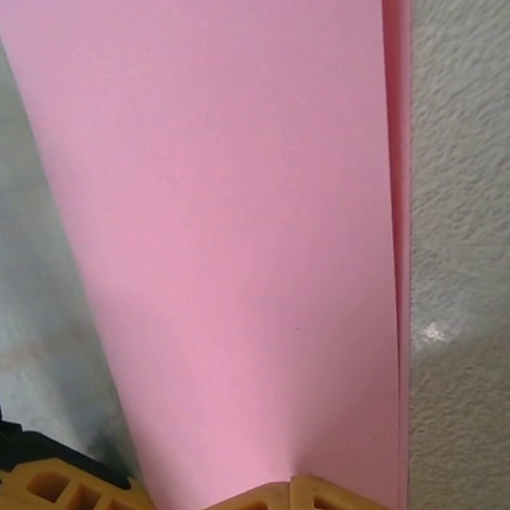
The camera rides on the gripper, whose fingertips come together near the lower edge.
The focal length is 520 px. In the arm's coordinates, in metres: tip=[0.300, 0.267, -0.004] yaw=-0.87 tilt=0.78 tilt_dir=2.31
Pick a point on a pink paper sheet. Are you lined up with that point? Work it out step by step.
Pink paper sheet: at (211, 131)
Spot straight below the gripper: (302, 500)
Gap right in the picture: about -0.016 m
Gap up in the picture: about 0.062 m
Picture right, in the arm's axes = (cos(yaw), sin(yaw)) = (cos(-0.87), sin(-0.87)) = (0.645, -0.764)
Picture up, in the arm's axes = (-sin(yaw), cos(yaw)) = (0.764, 0.645)
Move = gap right * picture right + gap up * picture up = -0.016 * (0.645, -0.764) + 0.062 * (0.764, 0.645) = (0.037, 0.052) m
Goal = tip + move = (0.300, 0.267) + (0.037, 0.052) = (0.337, 0.319) m
Length of the move = sqrt(0.037^2 + 0.052^2) = 0.064 m
Lined up (within 0.02 m)? 0.064 >= 0.02, so no
